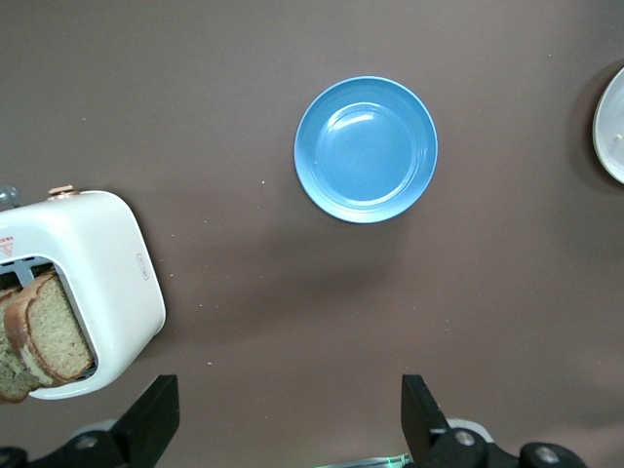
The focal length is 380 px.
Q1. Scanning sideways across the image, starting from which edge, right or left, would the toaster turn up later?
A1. right

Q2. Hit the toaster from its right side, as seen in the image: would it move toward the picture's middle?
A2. no

